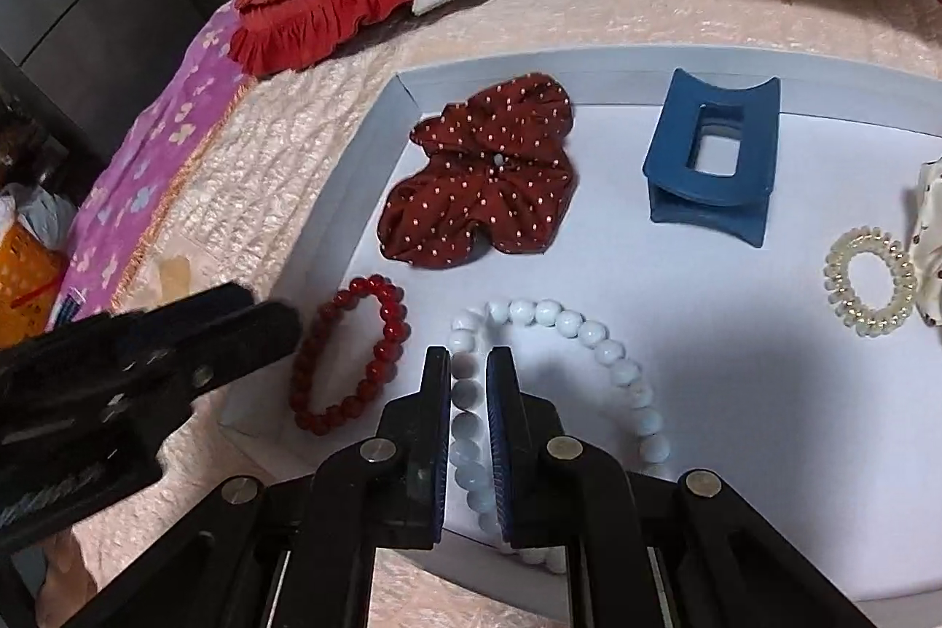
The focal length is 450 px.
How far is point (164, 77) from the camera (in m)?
1.12
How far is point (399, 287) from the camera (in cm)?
19.6
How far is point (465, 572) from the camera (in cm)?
10.1
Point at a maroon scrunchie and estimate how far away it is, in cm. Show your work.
Position in the image: (500, 175)
Edge pixels: (398, 184), (568, 157)
Span in the image = √((568 − 398)² + (184 − 157)²) = 172 px
Actual span ≈ 7.3 cm
Depth = focal length × actual span ÷ span in the image = 450 × 7.3 ÷ 172 = 19.1 cm
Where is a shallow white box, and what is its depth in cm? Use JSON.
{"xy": [755, 360], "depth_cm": 12.1}
